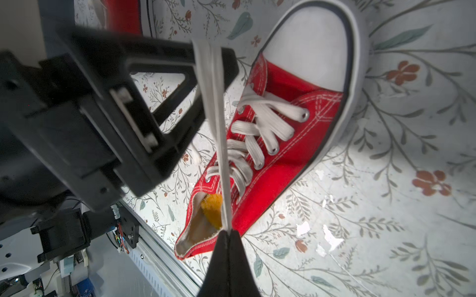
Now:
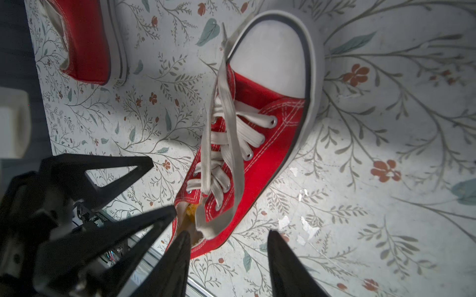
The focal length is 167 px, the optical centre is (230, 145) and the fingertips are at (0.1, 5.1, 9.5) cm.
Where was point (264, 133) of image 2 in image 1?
[294, 126]
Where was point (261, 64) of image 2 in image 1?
[297, 55]
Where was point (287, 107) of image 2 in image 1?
[322, 100]
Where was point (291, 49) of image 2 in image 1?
[333, 37]
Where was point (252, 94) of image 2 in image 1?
[284, 85]
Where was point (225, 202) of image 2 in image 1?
[244, 196]
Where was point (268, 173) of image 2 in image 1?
[291, 172]
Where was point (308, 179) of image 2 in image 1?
[335, 184]
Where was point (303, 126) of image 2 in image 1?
[337, 123]
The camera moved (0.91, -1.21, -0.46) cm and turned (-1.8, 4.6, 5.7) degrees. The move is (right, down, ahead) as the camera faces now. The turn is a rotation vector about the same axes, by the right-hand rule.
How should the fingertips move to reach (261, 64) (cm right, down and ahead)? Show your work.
Match in image 1: (297, 55)
Lens distortion: small
Without the rotation = (297, 55) rotated by (1.8, -4.6, -5.7) degrees = (274, 45)
Disparity in y = 45 − 64 = -19 px
Pixels from centre = 45 − 145 = -100 px
Depth = (focal length × move down − pixels from centre × move ahead) ÷ disparity = (167 × (-1.21) − (-100) × (-0.46)) ÷ (-19) = (-202.07 − 46) ÷ (-19) = -248.07 ÷ (-19) = 13.1 cm
Right of the camera ≈ 2.5 cm
Down from the camera ≈ -5.9 cm
From the fingertips = (right, down, depth) − fingertips = (2.5, -5.9, 13.1) − (0.1, 5.1, 9.5) = (2.4, -11.0, 3.6) cm
Between the fingers? no
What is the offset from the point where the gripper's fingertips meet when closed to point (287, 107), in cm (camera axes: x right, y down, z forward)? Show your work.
Match in image 1: (322, 100)
Lens distortion: small
Without the rotation = (322, 100) rotated by (1.8, -4.6, -5.7) degrees = (301, 88)
Disparity in y = 88 − 107 = -19 px
Pixels from centre = 88 − 145 = -57 px
Depth = (focal length × move down − pixels from centre × move ahead) ÷ disparity = (167 × (-1.21) − (-57) × (-0.46)) ÷ (-19) = (-202.07 − 26.22) ÷ (-19) = -228.29 ÷ (-19) = 12.0 cm
Right of the camera = (x − centre x) × depth ÷ focal length = (287 − 230) × 12.0 ÷ 167 = 4.1 cm
Down from the camera = (y − centre y) × depth ÷ focal length = (107 − 145) × 12.0 ÷ 167 = -2.7 cm
From the fingertips = (right, down, depth) − fingertips = (4.1, -2.7, 12.0) − (0.1, 5.1, 9.5) = (4.0, -7.8, 2.5) cm
Between the fingers? no
